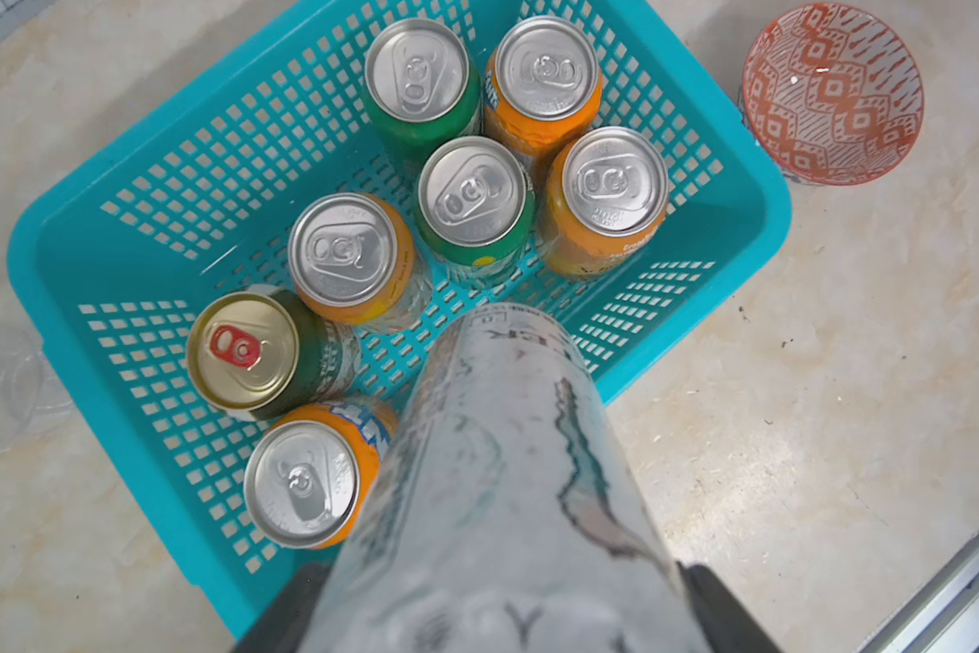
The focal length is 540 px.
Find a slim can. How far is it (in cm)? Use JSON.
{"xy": [605, 191], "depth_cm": 26.6}
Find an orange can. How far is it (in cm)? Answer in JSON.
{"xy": [546, 77], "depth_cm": 27.3}
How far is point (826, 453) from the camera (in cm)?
36.4
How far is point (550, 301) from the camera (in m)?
0.37
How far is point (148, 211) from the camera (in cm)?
31.4
